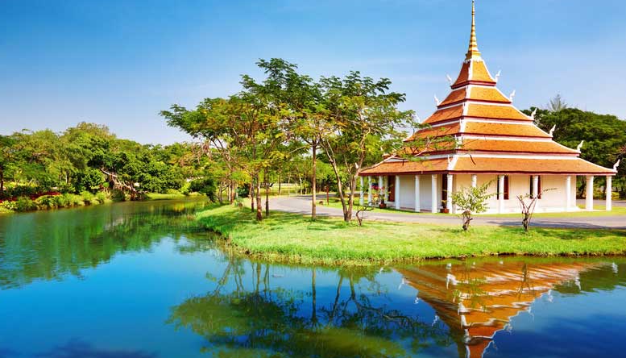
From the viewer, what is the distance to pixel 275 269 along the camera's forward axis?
1590cm

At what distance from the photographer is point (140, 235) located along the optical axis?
2594cm

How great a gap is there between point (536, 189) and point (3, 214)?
146 feet

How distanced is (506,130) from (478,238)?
58.0 ft

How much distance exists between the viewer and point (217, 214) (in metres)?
33.1

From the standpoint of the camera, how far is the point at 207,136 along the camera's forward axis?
3471cm

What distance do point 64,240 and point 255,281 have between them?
14293mm

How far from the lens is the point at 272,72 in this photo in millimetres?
23451

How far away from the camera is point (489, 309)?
11.0 m

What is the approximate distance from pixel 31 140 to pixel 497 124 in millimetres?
47151

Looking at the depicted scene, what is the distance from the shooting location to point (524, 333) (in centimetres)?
936

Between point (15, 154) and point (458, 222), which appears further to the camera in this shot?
point (15, 154)

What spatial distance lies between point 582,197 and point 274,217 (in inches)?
1723

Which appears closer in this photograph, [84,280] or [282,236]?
[84,280]

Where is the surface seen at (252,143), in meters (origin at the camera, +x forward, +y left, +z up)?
(27.51, 4.03, 2.34)

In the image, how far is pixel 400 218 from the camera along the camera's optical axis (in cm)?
2744

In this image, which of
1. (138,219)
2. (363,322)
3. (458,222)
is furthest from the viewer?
(138,219)

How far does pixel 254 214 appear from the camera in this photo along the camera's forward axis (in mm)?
31242

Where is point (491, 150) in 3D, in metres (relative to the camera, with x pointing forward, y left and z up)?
(30.97, -13.47, 2.15)

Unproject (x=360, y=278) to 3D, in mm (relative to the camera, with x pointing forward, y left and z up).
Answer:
(14343, -1652, -3460)

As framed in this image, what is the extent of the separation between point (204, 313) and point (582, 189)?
190ft

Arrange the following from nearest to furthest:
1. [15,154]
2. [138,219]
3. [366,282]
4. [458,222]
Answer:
[366,282] < [458,222] < [138,219] < [15,154]
